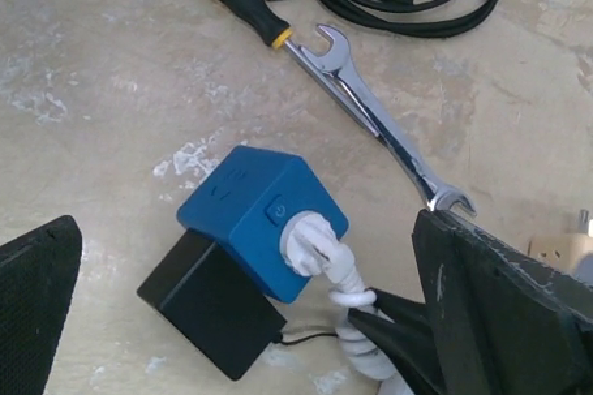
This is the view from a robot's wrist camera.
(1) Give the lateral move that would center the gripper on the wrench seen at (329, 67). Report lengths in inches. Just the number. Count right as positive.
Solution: +1.5
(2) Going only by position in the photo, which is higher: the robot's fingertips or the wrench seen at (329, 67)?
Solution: the wrench seen at (329, 67)
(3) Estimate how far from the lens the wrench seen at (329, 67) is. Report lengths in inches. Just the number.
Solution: 15.2
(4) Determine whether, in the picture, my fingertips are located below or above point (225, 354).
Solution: above
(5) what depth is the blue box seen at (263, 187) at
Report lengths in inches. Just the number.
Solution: 11.1
